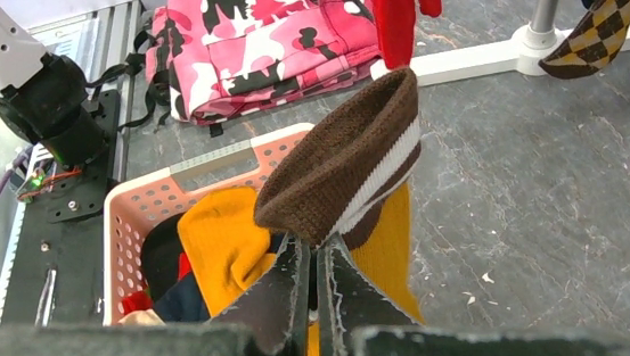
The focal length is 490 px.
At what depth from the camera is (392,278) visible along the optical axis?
196 millimetres

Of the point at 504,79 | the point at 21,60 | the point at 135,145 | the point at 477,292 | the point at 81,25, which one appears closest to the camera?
the point at 477,292

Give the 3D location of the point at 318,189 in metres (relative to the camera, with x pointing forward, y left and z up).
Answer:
(0.119, -0.001, -0.003)

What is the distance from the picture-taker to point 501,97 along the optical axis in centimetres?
54.0

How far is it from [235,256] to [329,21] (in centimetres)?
33.3

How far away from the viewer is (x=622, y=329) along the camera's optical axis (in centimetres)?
38.3

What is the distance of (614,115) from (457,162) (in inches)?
6.63

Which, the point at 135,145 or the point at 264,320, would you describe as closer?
the point at 264,320

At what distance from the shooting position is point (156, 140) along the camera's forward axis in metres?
0.606

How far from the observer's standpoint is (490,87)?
0.552 meters

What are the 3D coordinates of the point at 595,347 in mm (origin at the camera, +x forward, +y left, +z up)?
(33, -19, -12)

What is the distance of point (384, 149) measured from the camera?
12.5 cm

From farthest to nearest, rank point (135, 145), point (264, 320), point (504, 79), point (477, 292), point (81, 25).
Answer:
point (81, 25), point (135, 145), point (504, 79), point (477, 292), point (264, 320)

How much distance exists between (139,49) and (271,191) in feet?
2.170

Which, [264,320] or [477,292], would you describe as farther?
[477,292]

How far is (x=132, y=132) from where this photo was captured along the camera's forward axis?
0.623 metres

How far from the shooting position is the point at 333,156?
0.409 feet

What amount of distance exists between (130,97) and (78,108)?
12.2 cm

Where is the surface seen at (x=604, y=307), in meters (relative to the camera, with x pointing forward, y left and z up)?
(0.395, -0.236, -0.106)

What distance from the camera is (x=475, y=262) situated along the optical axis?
17.28 inches

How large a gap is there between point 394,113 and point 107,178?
51.7 cm

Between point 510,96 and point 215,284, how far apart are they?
37.1cm
